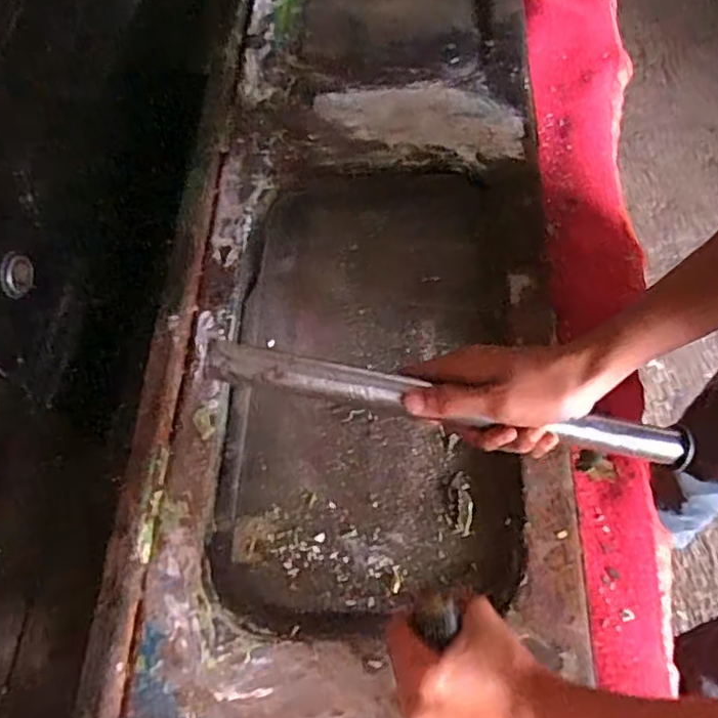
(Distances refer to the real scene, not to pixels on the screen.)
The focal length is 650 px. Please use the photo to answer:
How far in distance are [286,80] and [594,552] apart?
62.6 centimetres

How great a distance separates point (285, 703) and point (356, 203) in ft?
1.51

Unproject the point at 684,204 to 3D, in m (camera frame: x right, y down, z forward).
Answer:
(0.780, -0.369, 1.485)

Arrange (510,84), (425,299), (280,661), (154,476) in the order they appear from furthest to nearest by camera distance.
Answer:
(510,84) > (425,299) > (154,476) > (280,661)

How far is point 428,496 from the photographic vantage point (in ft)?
1.91

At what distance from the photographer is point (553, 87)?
806 millimetres

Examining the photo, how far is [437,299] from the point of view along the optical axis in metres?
0.65

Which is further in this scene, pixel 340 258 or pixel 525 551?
pixel 340 258

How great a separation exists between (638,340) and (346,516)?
0.973ft

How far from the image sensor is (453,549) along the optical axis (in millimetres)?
559

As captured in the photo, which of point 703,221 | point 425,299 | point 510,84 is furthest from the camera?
point 703,221

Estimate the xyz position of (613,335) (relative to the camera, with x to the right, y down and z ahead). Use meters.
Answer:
(0.165, -0.015, 0.411)

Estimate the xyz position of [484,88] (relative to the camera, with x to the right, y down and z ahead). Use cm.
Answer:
(15.0, -32.1, 74.1)

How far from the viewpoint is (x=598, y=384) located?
0.41 metres

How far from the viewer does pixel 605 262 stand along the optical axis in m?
0.72

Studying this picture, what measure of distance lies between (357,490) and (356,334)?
0.15 metres

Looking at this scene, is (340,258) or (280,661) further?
(340,258)

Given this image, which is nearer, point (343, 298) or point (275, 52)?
point (343, 298)

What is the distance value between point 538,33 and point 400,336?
502 millimetres

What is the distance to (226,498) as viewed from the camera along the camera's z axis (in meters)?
0.58

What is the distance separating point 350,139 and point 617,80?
37.7 cm

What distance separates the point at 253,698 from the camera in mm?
513

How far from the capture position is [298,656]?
1.717 ft
